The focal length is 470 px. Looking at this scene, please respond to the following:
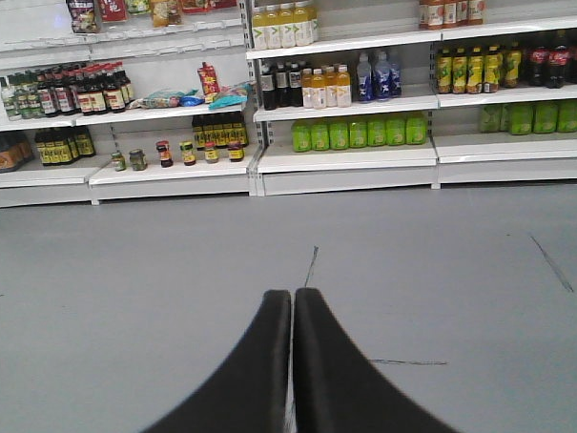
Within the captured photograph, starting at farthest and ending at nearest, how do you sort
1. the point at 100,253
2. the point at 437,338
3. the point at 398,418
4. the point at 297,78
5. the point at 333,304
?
the point at 297,78, the point at 100,253, the point at 333,304, the point at 437,338, the point at 398,418

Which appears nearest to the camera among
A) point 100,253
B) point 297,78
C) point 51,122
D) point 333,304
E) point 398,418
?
point 398,418

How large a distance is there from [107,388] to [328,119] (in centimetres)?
165.3

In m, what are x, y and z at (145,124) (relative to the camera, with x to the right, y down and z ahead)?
(-0.852, -0.549, 2.814)

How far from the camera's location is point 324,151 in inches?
99.79

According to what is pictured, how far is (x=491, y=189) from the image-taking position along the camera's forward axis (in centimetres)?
225.0

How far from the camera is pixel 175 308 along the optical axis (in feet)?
5.598

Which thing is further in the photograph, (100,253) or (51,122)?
(51,122)

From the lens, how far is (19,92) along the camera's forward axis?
8.618 feet

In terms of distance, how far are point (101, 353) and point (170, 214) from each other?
1.008m

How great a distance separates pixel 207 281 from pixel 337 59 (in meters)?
1.347

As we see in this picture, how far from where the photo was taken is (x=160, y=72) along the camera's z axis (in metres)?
2.714

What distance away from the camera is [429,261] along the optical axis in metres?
1.782

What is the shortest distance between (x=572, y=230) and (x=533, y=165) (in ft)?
1.503

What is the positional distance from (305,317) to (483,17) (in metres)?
2.450

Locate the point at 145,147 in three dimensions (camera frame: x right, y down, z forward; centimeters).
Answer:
(-87.5, -42.3, 288.8)

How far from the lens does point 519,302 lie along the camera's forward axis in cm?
151.9

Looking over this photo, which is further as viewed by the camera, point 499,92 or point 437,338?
point 499,92

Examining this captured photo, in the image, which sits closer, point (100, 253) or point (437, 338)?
point (437, 338)

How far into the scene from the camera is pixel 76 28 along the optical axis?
254.2 centimetres

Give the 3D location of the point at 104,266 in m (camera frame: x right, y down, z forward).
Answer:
(-0.784, 0.213, 2.031)

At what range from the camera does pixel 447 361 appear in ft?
4.374

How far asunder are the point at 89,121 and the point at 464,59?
1.901 meters
